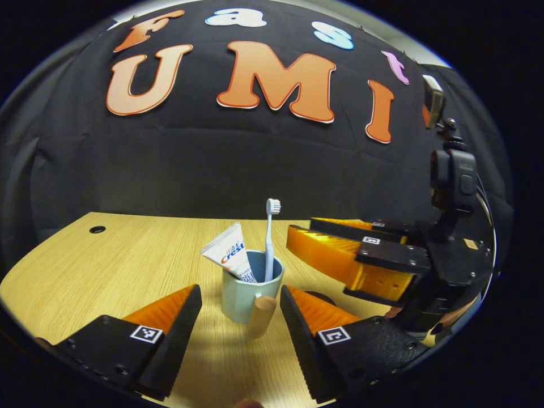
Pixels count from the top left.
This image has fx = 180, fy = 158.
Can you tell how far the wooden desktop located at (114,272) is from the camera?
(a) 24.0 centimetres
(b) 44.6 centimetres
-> (a)
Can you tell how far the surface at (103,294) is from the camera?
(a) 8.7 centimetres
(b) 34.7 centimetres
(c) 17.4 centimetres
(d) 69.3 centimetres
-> (c)
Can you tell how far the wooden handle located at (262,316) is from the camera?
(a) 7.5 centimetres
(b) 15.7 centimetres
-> (b)
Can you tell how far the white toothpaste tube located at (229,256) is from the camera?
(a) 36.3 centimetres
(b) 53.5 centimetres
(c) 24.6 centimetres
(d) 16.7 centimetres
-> (d)
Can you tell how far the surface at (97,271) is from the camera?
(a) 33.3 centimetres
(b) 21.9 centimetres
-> (b)
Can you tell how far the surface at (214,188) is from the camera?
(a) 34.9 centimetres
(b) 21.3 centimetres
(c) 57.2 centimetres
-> (c)
